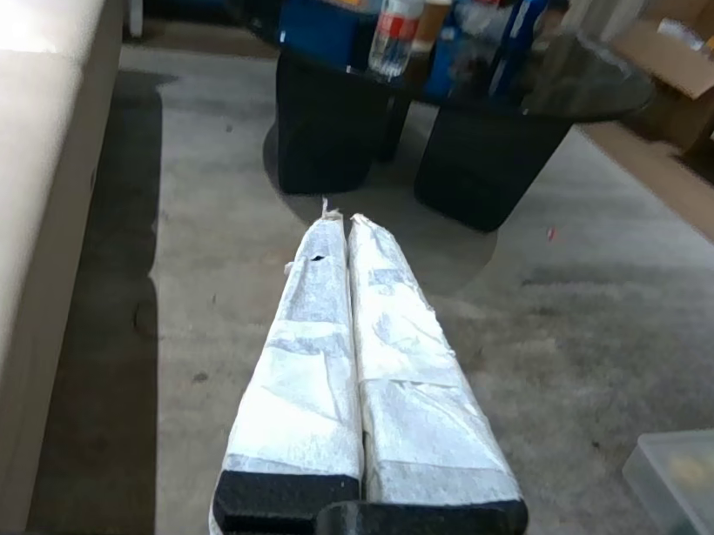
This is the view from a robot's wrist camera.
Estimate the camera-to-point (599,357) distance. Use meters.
Looks like 1.22 m.
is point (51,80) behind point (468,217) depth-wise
No.
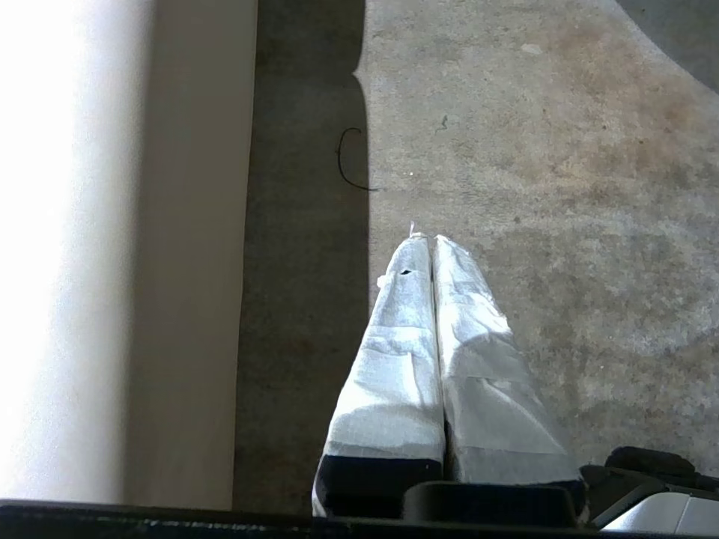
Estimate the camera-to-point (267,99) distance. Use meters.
Looks like 0.69 m.
